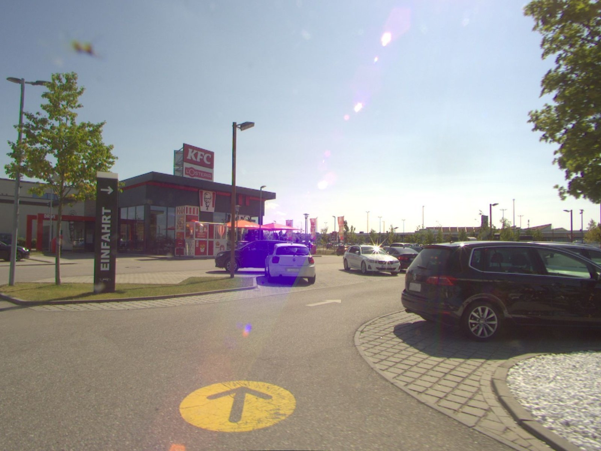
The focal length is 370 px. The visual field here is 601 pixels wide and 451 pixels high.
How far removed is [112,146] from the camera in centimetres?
1095

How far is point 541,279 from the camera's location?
6.02 metres

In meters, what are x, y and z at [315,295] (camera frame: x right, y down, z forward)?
(0.42, 1.96, 10.69)

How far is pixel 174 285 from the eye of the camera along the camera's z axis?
11.8 m

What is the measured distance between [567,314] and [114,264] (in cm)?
970

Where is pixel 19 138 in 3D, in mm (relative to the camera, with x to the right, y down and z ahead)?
(-8195, -2421, 10395)

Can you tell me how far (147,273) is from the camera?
16.1 m

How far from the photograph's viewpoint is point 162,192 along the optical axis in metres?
31.7

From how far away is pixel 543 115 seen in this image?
3988 mm

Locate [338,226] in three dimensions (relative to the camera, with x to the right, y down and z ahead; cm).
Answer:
(668, 13, 6634)

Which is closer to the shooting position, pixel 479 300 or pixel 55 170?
pixel 479 300

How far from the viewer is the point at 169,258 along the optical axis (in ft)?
85.4

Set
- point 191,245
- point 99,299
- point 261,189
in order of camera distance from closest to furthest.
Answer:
point 99,299 → point 191,245 → point 261,189

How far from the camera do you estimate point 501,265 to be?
6.04 meters

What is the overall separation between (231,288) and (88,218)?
1230 inches

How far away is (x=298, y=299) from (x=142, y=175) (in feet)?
82.7

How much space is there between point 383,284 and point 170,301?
8.38 meters

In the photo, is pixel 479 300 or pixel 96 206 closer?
pixel 479 300

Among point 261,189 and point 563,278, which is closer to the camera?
point 563,278

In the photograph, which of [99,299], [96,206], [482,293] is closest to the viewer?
[482,293]

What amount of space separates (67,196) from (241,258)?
8.45 m

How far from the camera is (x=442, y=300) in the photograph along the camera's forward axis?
19.4 feet

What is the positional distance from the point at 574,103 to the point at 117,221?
9.55 m
